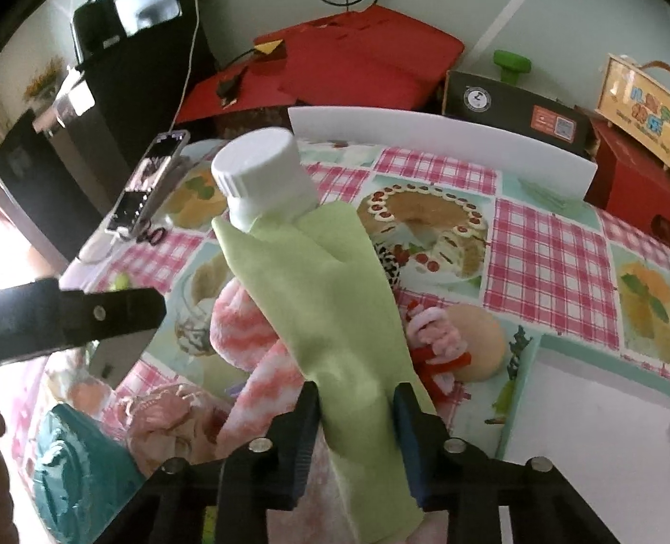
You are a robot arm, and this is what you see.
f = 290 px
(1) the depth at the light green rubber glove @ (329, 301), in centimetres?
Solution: 12.1 centimetres
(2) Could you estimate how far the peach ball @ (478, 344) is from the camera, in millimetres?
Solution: 149 millimetres
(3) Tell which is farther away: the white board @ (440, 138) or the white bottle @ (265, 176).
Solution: The white board
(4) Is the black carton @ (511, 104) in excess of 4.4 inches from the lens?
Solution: Yes
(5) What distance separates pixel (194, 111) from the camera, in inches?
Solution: 18.1 inches
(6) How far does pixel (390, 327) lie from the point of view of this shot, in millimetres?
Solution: 123 millimetres
